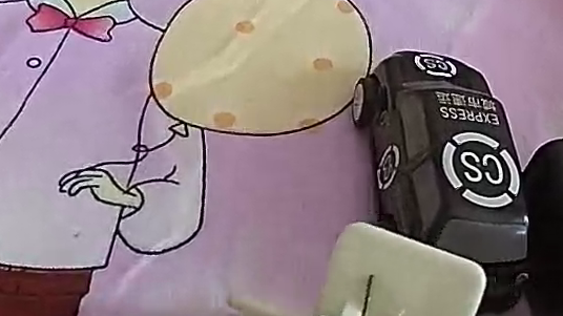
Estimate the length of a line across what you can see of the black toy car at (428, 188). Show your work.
True size ≈ 3.3 cm
Edges: (376, 202), (519, 164)
Size in the image = √((519 - 376)² + (202 - 164)²) = 148 px
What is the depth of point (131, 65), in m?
0.165
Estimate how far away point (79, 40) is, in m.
0.167
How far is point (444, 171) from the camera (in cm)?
12.8
